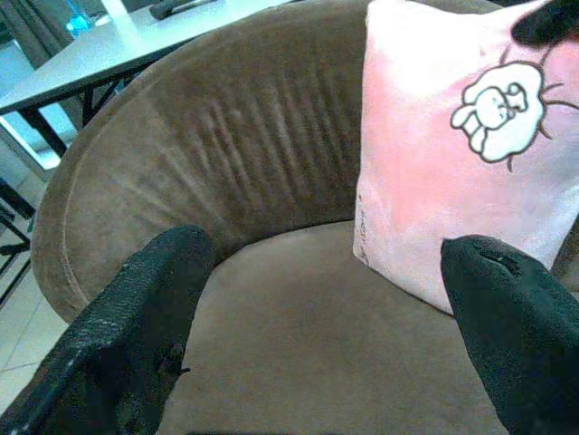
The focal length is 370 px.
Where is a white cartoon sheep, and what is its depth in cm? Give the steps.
Location: (499, 107)
Endpoints: (485, 71), (550, 138)
Apparent size = √((550 − 485)² + (138 − 71)²) = 93 px
Actual size ≈ 8.5 cm
Distance from the camera = focal length × actual size ÷ apparent size = 370 × 8.5 ÷ 93 = 33.8 cm
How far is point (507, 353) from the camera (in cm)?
7.3
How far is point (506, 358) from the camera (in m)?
0.074
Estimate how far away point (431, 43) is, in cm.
38.7
